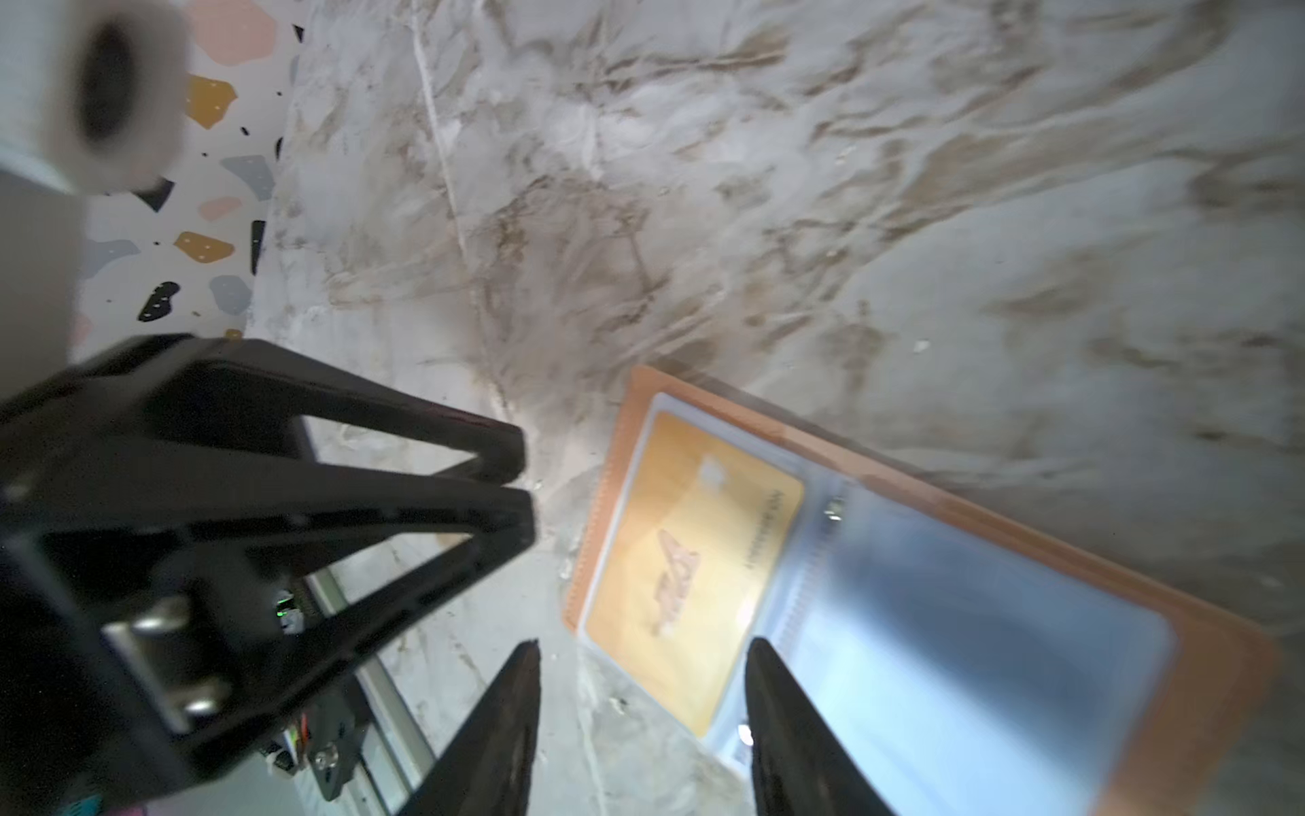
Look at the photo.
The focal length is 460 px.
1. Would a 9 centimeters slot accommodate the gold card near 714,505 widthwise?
yes
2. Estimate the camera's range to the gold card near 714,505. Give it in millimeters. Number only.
147
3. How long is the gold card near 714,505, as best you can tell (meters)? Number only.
0.085
